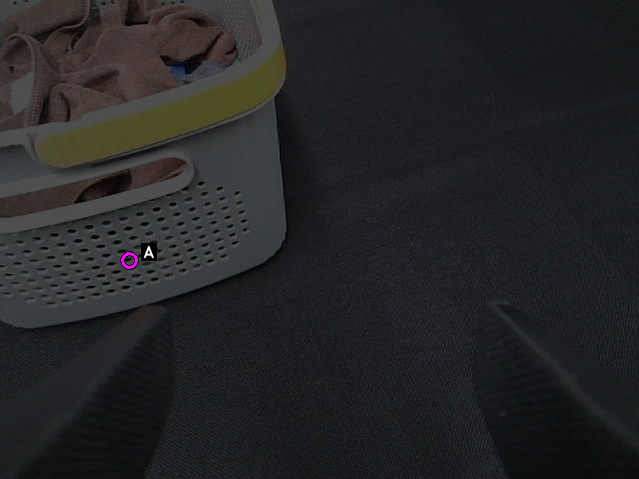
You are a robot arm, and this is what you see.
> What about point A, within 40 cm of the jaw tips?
Yes.
